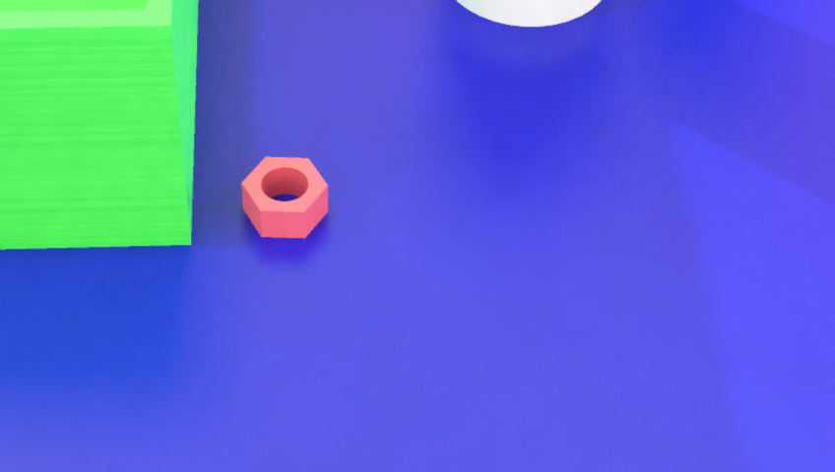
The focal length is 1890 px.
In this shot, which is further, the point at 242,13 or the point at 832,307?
the point at 242,13

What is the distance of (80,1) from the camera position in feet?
1.779

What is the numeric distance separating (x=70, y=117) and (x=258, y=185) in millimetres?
58

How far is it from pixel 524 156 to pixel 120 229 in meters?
0.110

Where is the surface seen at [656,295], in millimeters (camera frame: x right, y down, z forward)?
(61, 15, 478)

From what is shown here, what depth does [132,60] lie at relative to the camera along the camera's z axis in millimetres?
436

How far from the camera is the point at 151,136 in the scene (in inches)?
17.92

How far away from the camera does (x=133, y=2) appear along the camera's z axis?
543 millimetres

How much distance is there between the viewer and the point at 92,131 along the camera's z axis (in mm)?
453

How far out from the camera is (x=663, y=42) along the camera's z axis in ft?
1.778

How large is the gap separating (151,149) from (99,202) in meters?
0.023

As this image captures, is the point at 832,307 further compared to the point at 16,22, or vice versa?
the point at 832,307

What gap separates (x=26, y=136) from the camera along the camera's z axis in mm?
453

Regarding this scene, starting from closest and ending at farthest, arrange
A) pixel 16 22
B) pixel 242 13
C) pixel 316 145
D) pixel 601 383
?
pixel 16 22 < pixel 601 383 < pixel 316 145 < pixel 242 13

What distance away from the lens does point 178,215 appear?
477mm

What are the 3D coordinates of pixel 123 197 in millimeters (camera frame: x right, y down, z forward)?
(-73, -10, 470)

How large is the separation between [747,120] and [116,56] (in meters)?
0.183
